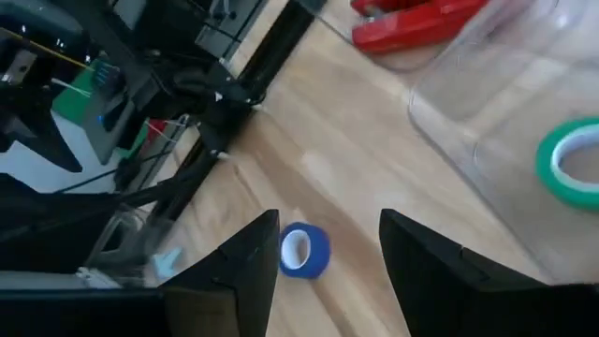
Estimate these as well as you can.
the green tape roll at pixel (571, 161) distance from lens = 221 mm
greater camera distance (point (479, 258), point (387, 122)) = Point (387, 122)
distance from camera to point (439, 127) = 296 mm
